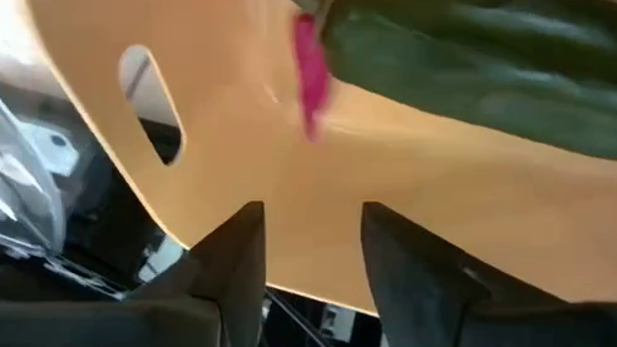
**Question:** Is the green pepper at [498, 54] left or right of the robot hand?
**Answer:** The green pepper at [498, 54]? right.

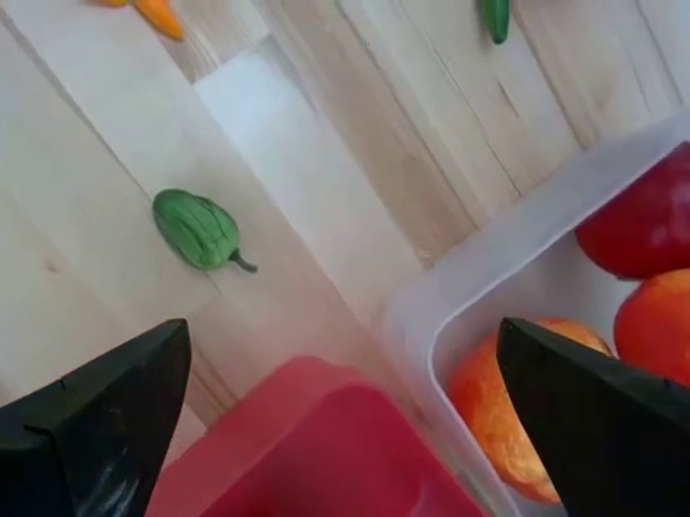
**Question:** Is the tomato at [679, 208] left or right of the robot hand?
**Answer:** The tomato at [679, 208]? right.

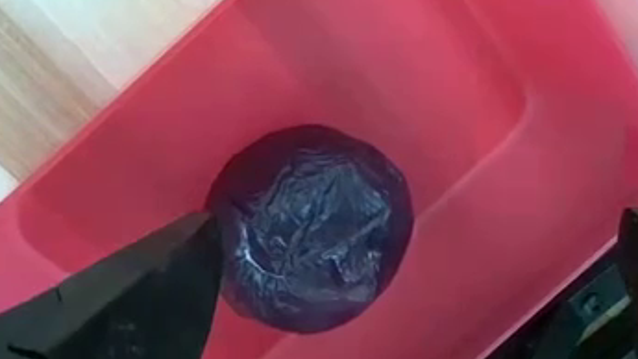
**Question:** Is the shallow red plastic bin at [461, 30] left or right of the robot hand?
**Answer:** The shallow red plastic bin at [461, 30]? right.

